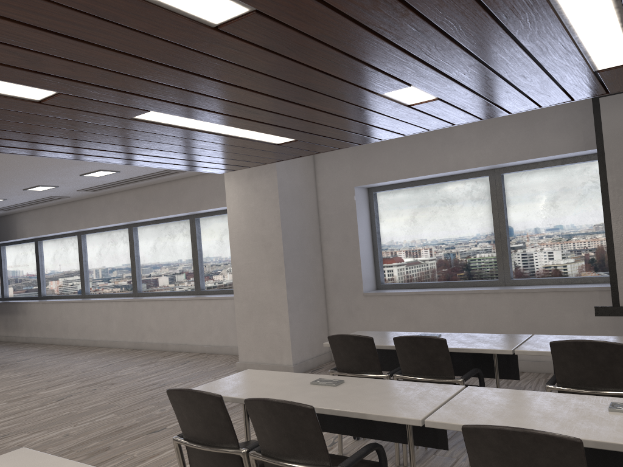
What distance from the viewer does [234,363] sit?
25.7 ft

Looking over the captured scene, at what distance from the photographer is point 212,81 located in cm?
278

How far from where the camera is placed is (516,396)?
256 centimetres

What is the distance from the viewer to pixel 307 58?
2.56 meters

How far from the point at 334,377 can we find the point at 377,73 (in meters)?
1.77

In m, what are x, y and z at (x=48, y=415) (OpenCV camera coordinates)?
(-2.86, 1.97, 5.87)

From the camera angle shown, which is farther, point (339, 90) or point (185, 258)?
point (185, 258)

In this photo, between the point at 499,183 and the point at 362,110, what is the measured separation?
3.42 m

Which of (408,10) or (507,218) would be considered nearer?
(408,10)

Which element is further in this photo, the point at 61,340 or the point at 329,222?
the point at 61,340

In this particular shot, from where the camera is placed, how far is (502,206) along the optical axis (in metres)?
6.48

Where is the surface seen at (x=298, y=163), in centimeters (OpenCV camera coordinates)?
(-18, -95, 725)

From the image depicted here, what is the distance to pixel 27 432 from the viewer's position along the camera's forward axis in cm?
529

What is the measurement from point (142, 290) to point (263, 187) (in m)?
4.68

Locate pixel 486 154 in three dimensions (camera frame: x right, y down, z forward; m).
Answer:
(2.01, -0.92, 6.20)

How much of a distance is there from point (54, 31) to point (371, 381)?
231cm

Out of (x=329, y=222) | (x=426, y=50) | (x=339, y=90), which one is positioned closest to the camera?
(x=426, y=50)

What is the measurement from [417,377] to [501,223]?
3453 millimetres

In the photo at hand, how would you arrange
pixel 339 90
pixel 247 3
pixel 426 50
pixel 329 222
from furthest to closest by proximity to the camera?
pixel 329 222 → pixel 339 90 → pixel 426 50 → pixel 247 3

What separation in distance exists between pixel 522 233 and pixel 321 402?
4495mm

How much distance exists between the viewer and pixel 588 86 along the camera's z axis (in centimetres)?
351

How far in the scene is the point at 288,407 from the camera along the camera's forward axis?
226cm

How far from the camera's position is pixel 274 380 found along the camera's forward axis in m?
3.27
